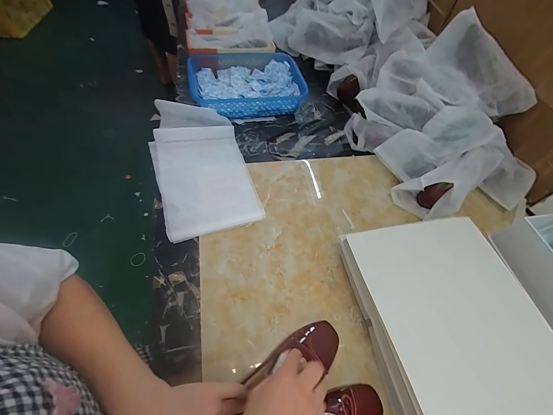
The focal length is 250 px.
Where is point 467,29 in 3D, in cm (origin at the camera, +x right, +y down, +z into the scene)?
(49.4, -45.9, 64.6)

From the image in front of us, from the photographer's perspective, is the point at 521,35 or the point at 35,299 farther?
the point at 521,35

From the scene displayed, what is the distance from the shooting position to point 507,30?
664mm

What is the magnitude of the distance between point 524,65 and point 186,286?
3.034ft

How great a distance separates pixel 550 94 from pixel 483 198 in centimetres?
25.4

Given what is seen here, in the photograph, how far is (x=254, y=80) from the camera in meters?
0.831

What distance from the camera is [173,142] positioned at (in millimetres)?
649

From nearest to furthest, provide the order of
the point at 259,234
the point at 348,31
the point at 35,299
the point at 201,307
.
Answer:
the point at 35,299 < the point at 201,307 < the point at 259,234 < the point at 348,31

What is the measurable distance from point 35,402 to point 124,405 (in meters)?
0.105

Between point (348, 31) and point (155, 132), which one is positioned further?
point (348, 31)

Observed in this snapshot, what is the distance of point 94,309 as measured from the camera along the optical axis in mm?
330

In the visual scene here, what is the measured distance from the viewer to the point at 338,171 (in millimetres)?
634

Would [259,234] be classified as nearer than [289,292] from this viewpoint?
No

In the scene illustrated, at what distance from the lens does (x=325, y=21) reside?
2.686ft

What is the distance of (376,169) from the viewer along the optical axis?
25.37 inches

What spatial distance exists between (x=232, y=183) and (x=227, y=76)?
44.1 centimetres

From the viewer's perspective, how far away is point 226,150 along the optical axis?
66.4 centimetres

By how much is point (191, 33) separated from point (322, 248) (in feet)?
2.763

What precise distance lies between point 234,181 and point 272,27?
2.620 ft

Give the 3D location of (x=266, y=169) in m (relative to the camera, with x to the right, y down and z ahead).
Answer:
(-0.026, -0.093, 0.622)

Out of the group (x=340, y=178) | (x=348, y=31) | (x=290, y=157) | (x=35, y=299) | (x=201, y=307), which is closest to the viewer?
(x=35, y=299)

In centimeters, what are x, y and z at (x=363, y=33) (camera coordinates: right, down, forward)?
(27.3, -54.3, 78.3)

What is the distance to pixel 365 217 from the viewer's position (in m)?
0.566
